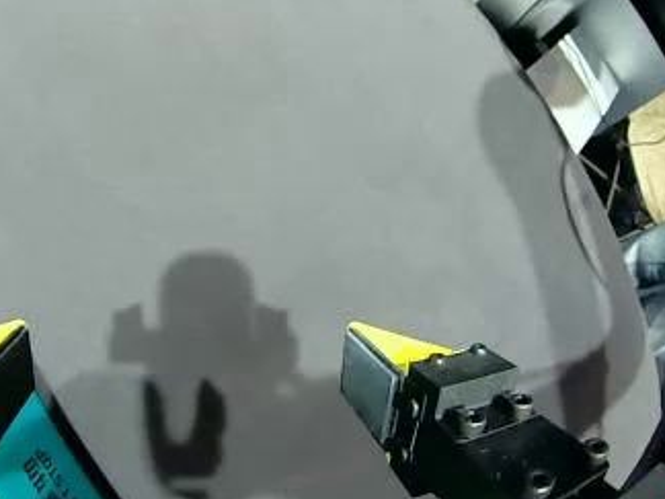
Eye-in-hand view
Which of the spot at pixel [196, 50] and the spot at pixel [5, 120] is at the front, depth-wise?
The spot at pixel [5, 120].
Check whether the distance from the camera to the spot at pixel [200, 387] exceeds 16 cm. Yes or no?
Yes.
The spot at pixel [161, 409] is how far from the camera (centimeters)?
29.2 cm.
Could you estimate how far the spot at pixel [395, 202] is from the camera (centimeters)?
38.5 cm.
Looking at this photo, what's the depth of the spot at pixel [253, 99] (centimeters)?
35.3 cm.
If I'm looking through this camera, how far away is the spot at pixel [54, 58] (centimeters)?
29.3 cm.
